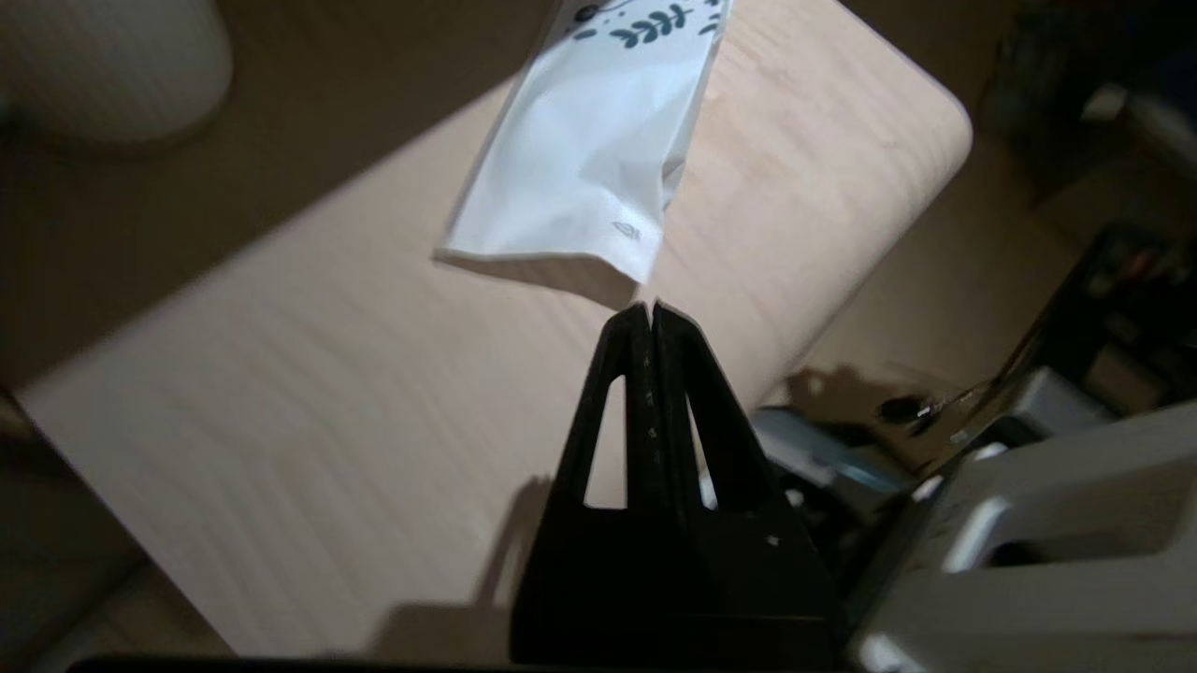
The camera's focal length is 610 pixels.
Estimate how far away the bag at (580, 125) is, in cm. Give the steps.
Physical size ≈ 9.3 cm
Opposite edges: (509, 104), (685, 156)
Size in the image = sqrt((685 - 509)^2 + (156 - 104)^2) = 184 px
Distance = focal length * physical size / size in the image = 610 * 9.3 / 184 = 30.8 cm
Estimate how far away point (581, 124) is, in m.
0.308
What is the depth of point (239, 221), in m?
0.255
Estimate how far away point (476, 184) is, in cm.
28.4
